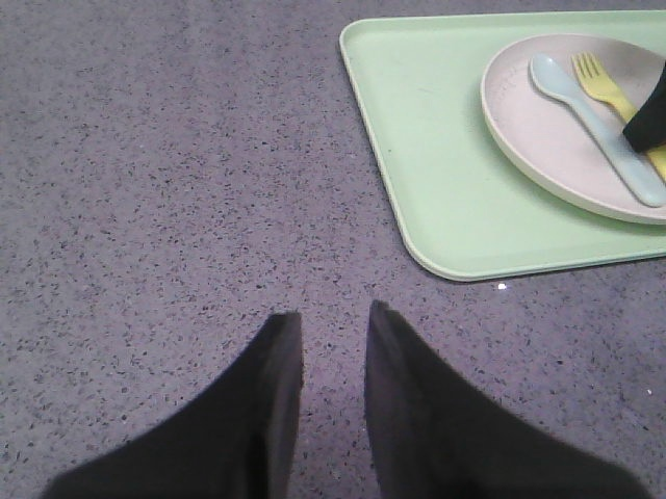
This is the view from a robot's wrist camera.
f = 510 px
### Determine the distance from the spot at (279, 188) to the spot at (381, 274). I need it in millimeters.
Around 92 millimeters

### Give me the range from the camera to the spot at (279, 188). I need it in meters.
Around 0.341 meters

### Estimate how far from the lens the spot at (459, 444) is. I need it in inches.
Around 2.6 inches

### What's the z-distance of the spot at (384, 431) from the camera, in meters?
Around 0.096 meters

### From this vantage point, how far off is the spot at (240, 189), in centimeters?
Around 33.8 centimeters

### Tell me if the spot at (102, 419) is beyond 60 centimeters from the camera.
No

